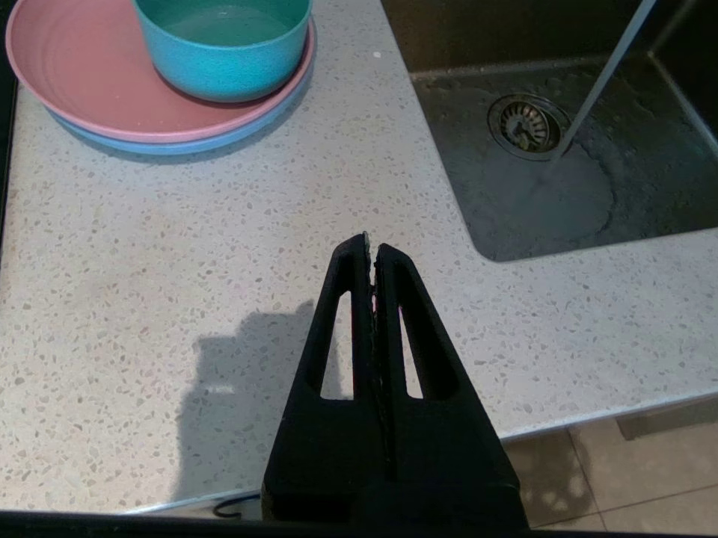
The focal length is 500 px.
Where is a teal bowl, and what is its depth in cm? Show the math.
Pixel: (224, 69)
Edge pixels: (149, 51), (302, 51)
Apparent size = 302 − 149 = 153 px
True size ≈ 9.6 cm
Depth = focal length × true size ÷ apparent size = 500 × 9.6 ÷ 153 = 31.4 cm
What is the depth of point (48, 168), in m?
0.322
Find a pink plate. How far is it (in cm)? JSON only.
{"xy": [81, 62], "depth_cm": 34.0}
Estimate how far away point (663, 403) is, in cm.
28.8
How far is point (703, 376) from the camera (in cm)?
29.7
